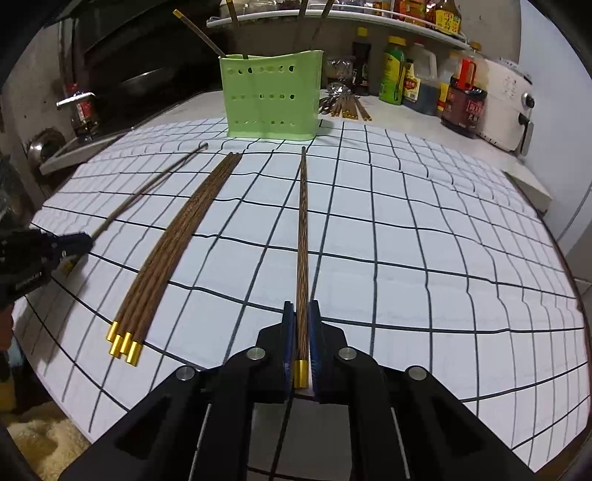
Prompt: Please compare the spot at pixel column 259, row 366 and the spot at pixel column 452, row 306 and say which is nearer to the camera.
Response: The spot at pixel column 259, row 366.

Prompt: Please compare the spot at pixel column 328, row 447 and the spot at pixel column 205, row 213 and say which is nearer to the camera.
Response: The spot at pixel column 328, row 447.

Prompt: Please compare the spot at pixel column 443, row 228 and the spot at pixel column 313, row 141 and say which is nearer to the camera.
Response: The spot at pixel column 443, row 228.

Prompt: Depth of the spot at pixel column 148, row 161 from the viewer in centimeters? No need to be exact. Write numbers in words.
Response: Twenty-eight centimetres.

Prompt: How far is the spot at pixel column 148, row 161 from the spot at pixel column 313, row 141 in centimeters? No need to be exact. Write numbers in words.
Response: Twenty-six centimetres.

